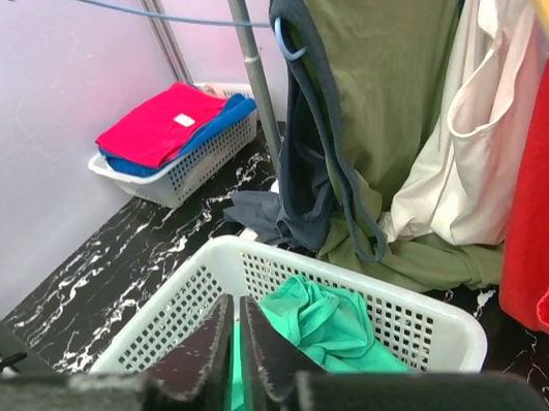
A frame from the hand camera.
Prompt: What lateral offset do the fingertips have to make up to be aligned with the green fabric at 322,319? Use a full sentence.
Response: Measured sideways from the fingers, the position of the green fabric at 322,319 is 83 millimetres to the right.

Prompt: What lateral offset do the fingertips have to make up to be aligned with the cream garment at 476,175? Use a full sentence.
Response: Measured sideways from the fingers, the position of the cream garment at 476,175 is 215 millimetres to the right.

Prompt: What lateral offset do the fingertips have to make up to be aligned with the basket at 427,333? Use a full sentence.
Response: Measured sideways from the fingers, the position of the basket at 427,333 is 188 millimetres to the right.

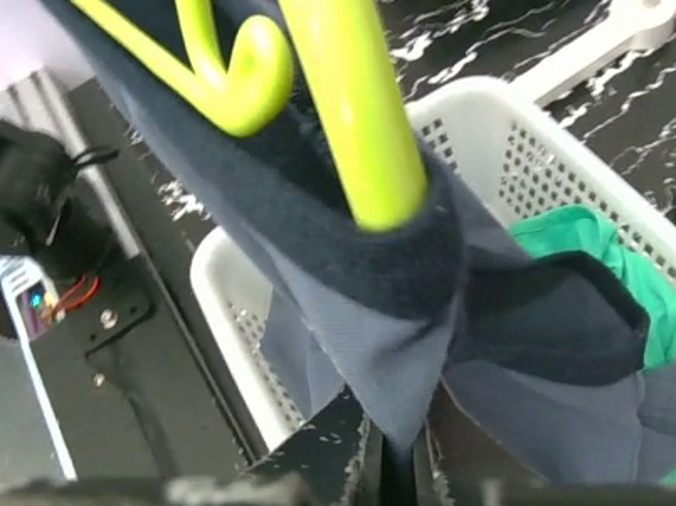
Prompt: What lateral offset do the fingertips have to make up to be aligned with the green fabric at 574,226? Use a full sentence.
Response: Measured sideways from the fingers, the position of the green fabric at 574,226 is 116 millimetres to the right.

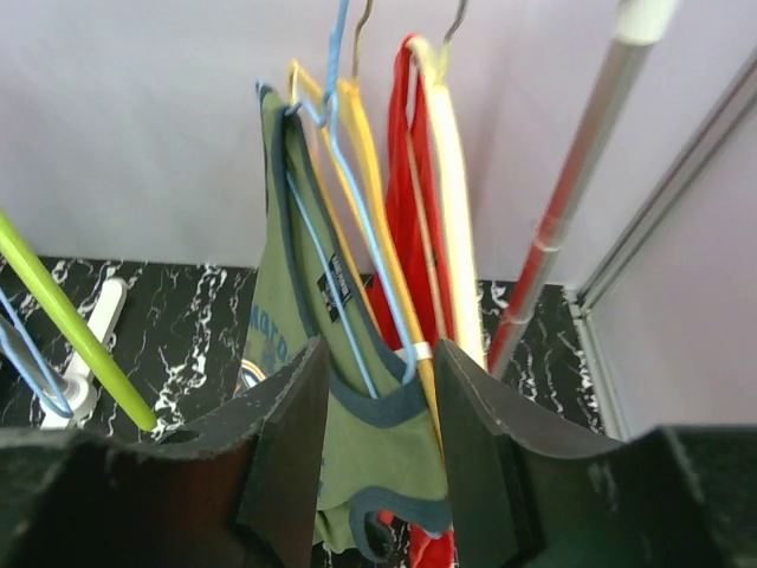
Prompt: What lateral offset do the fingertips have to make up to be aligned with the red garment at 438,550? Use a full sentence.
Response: Measured sideways from the fingers, the position of the red garment at 438,550 is 52 millimetres to the right.

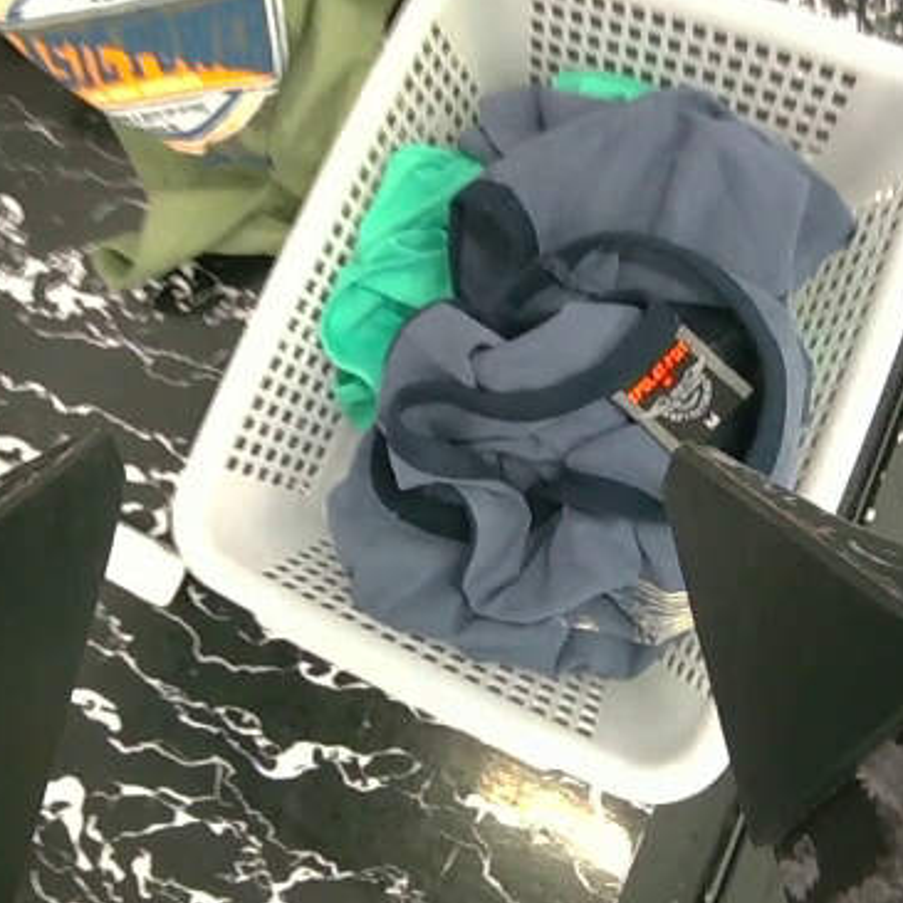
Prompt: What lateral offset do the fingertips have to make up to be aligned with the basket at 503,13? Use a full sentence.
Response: Measured sideways from the fingers, the position of the basket at 503,13 is 52 millimetres to the right.

